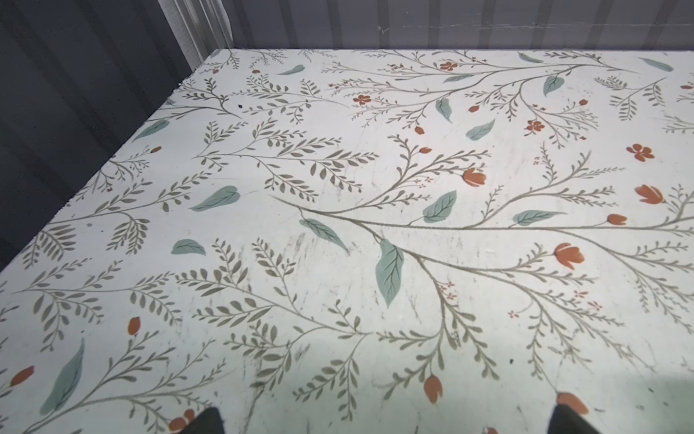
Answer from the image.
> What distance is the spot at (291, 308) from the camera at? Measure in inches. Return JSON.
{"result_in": 6.8}
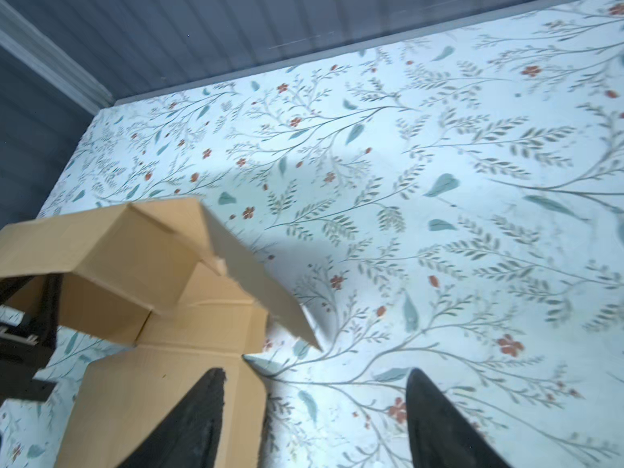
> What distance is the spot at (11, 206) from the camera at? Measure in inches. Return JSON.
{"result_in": 20.9}
